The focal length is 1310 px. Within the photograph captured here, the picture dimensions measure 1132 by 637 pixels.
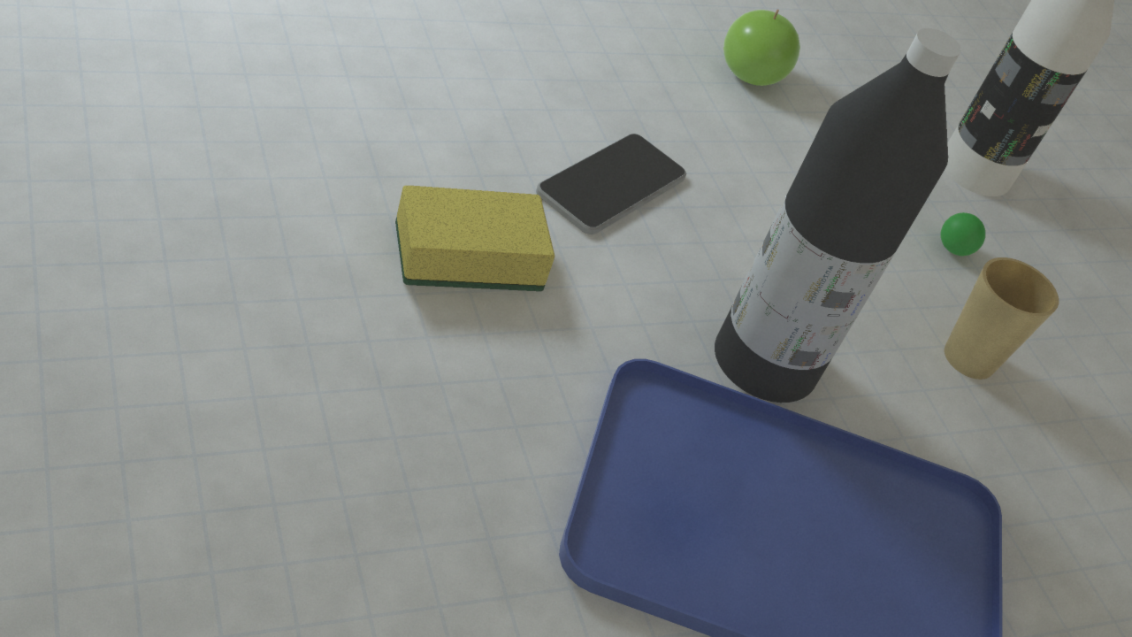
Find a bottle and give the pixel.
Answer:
[840, 225]

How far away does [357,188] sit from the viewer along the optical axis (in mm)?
1066

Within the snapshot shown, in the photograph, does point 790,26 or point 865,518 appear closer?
point 865,518

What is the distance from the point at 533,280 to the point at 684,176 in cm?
22.3

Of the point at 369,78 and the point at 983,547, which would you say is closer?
the point at 983,547

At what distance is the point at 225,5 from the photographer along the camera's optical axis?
1190 mm

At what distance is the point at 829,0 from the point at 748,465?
718 millimetres

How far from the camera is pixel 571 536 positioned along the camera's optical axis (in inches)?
34.61

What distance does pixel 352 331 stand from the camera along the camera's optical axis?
0.959 m

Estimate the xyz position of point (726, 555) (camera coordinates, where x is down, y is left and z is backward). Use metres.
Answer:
(0.163, -0.111, -0.901)

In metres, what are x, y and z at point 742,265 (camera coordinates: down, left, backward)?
(-0.045, -0.152, -1.122)

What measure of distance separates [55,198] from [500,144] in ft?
1.231

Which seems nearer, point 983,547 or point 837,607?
point 837,607

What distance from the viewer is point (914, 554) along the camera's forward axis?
94.4cm

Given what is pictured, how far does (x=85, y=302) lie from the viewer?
0.915 m

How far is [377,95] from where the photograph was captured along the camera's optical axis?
3.795 ft

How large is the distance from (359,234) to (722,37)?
1.715 ft

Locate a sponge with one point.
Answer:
(473,239)

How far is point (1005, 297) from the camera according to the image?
3.589ft
